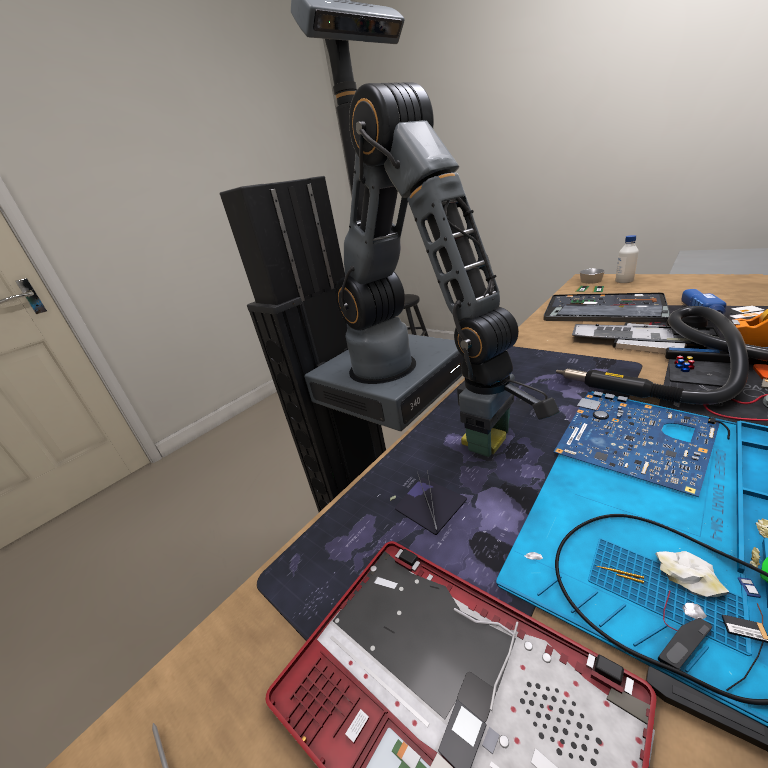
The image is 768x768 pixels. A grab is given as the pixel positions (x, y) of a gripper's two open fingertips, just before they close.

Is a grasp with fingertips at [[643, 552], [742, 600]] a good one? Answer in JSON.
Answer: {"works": true}

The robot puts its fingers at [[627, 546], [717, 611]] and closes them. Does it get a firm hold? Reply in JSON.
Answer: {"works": false, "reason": "slips"}

